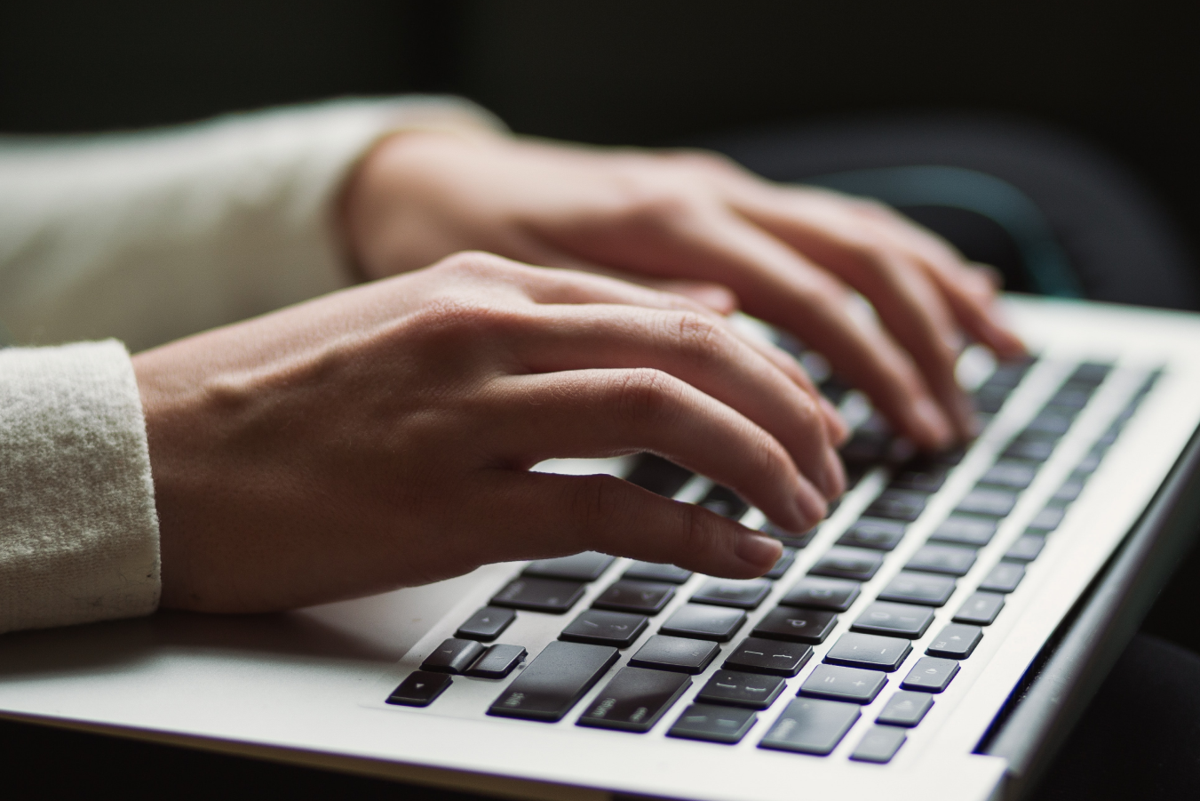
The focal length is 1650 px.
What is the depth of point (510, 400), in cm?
40.2
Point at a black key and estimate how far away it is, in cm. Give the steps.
Location: (554, 681)
Edge pixels: (491, 715), (610, 646)
Apparent size = √((610 − 491)² + (715 − 646)²) = 138 px
Actual size ≈ 3.1 cm
Distance from the camera = focal length × actual size ÷ apparent size = 1650 × 3.1 ÷ 138 = 37.1 cm
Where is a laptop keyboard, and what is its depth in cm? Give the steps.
Location: (790, 614)
Edge pixels: (393, 703), (1151, 382)
Apparent size = √((1151 − 393)² + (703 − 382)²) = 823 px
Actual size ≈ 19.8 cm
Distance from the camera = focal length × actual size ÷ apparent size = 1650 × 19.8 ÷ 823 = 39.7 cm
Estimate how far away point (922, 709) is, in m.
0.36
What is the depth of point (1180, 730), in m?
0.41
